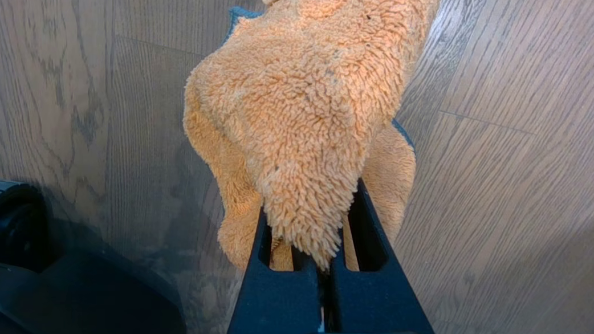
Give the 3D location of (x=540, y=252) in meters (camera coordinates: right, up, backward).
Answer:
(0.334, -0.117, -0.514)

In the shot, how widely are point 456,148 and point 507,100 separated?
0.240 feet

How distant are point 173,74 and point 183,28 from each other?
5.3 cm

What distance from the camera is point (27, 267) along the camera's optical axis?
18.71 inches

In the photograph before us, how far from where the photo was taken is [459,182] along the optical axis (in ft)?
1.525

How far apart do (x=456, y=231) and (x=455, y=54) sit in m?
0.237

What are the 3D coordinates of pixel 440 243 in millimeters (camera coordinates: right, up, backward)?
(197, -105, -510)

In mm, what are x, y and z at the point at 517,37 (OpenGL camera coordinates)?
(226, 133, -384)

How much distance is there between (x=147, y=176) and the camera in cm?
47.9

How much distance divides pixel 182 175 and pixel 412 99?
0.298 m

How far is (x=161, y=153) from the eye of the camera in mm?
463

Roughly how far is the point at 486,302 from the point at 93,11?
649 mm

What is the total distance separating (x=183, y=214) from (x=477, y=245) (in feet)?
1.340

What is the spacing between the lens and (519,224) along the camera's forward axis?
0.494 meters

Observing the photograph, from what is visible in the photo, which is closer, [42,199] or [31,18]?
[31,18]

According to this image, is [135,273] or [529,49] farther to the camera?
[135,273]

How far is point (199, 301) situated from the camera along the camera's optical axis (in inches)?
22.70

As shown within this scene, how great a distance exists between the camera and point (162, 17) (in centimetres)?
38.9

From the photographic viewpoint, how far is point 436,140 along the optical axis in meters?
0.439

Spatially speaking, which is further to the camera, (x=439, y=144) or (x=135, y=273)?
(x=135, y=273)

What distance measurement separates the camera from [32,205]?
1.538ft
